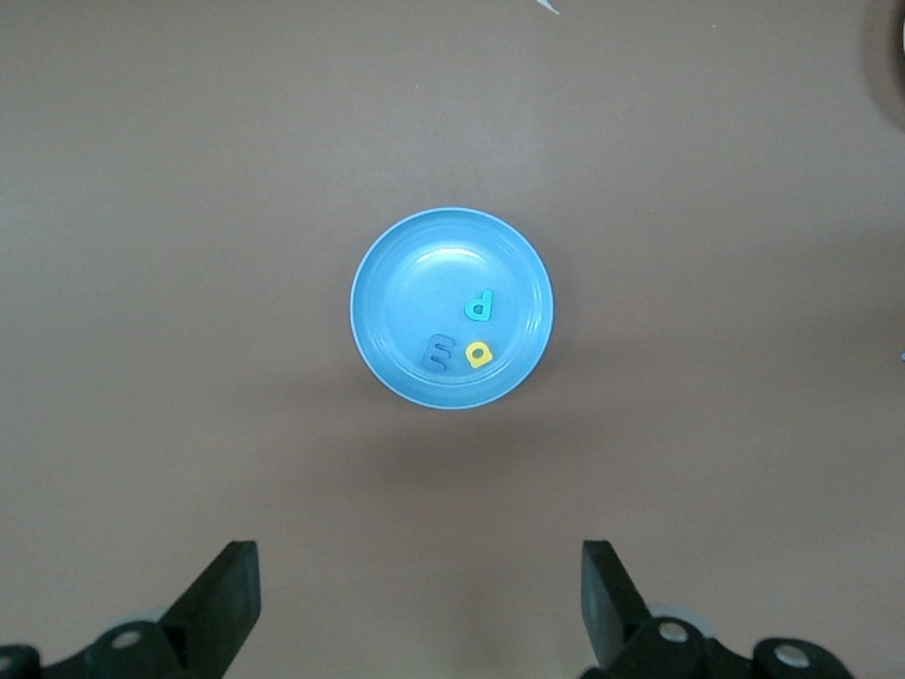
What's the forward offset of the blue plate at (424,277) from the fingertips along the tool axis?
Approximately 0.394 m.

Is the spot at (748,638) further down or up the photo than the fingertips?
Down.

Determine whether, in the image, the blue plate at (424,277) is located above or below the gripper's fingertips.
Above.

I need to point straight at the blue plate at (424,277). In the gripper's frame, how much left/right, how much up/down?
Left 0.022 m; up 0.096 m.

